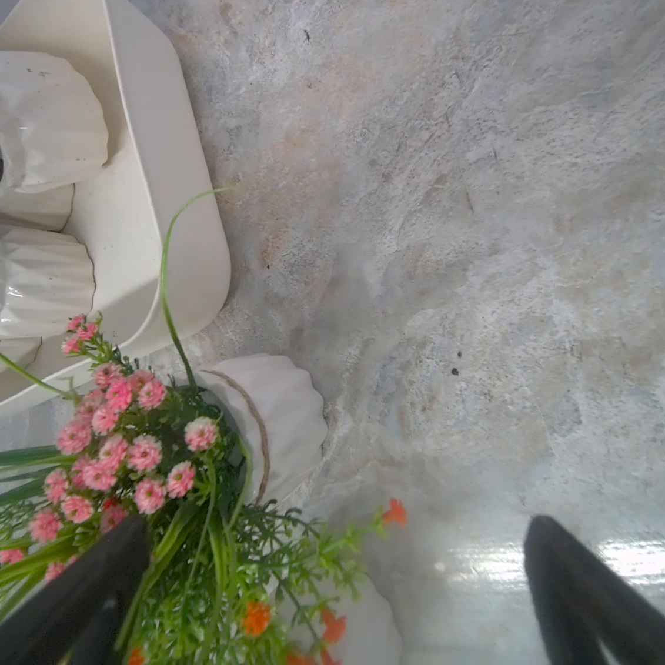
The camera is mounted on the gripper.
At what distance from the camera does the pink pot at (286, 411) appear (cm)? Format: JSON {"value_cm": 24.4}
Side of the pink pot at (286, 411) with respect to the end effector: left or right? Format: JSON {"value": "left"}
